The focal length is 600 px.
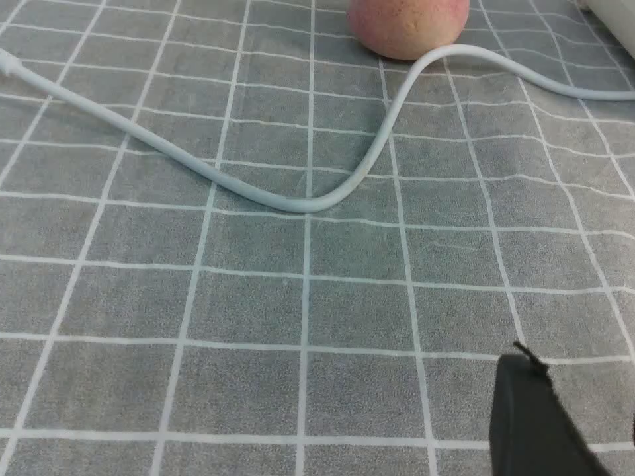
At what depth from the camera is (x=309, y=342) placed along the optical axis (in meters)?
0.239

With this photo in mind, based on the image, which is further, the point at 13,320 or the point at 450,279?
the point at 450,279

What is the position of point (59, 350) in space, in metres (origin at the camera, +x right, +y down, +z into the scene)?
(-0.090, 0.040, 0.217)

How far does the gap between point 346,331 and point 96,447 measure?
0.100 metres

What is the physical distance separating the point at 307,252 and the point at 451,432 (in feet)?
0.330

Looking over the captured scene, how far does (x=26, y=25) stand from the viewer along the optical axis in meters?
0.361

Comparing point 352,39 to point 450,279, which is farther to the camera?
point 352,39

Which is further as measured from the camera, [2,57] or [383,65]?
[383,65]

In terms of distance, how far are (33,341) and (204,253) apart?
73 millimetres

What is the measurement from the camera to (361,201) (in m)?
0.307

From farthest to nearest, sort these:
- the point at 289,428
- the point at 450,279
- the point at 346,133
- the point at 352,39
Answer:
the point at 352,39
the point at 346,133
the point at 450,279
the point at 289,428

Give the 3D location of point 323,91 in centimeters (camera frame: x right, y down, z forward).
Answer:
(0.4, -9.1, 37.3)

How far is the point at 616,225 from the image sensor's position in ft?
1.077

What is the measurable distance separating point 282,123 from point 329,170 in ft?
0.147

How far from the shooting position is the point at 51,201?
267mm

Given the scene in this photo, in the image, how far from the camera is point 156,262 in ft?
0.831

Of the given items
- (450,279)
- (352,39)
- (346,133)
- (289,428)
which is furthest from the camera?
(352,39)

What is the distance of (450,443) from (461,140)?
0.204 meters

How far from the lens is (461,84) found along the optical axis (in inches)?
15.85

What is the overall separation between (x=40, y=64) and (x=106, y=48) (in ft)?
0.130

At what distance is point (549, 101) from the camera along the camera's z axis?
404mm

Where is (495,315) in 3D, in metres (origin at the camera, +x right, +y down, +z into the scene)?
(0.081, 0.035, 0.266)

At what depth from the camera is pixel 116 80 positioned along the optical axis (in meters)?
0.340
